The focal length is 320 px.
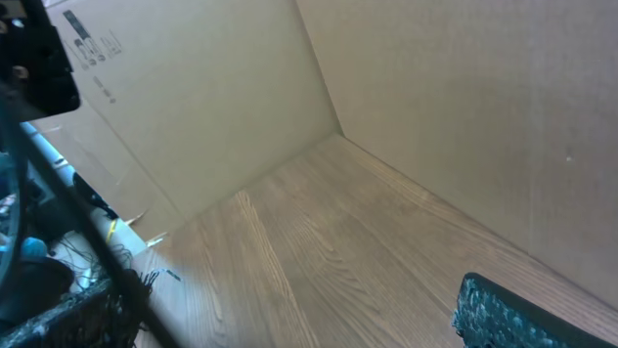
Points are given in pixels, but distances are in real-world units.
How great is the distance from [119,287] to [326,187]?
831 millimetres

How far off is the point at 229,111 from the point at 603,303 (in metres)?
0.943

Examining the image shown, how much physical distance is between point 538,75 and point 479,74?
0.082m

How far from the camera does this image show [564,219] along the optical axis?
1.375 feet

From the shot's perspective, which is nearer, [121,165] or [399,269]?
[399,269]

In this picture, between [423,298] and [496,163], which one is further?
[423,298]

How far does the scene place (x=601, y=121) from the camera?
31.5 centimetres

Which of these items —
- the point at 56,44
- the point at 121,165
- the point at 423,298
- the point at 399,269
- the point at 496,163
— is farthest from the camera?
the point at 121,165

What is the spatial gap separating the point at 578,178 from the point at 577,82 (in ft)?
0.395

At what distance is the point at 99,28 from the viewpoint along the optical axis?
2.705 feet

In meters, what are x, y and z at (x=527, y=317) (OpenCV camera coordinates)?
(0.046, 0.030, 0.067)

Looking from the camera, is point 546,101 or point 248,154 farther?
point 248,154

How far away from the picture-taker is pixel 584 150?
1.136ft

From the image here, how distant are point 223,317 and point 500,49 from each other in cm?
68.2

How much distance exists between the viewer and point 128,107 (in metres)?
0.907

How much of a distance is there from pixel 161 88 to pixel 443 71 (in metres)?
0.775

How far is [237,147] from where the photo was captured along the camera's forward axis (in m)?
1.055

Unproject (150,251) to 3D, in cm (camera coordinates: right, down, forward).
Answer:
(-49.9, 24.4, 98.8)

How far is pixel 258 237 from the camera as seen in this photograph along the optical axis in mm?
845

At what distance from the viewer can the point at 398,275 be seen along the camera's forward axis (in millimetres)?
599

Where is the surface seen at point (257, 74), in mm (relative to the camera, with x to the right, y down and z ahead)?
(-159, -308, 979)

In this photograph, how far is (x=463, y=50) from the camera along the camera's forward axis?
423 millimetres

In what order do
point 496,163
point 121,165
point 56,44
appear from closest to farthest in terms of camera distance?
point 56,44
point 496,163
point 121,165
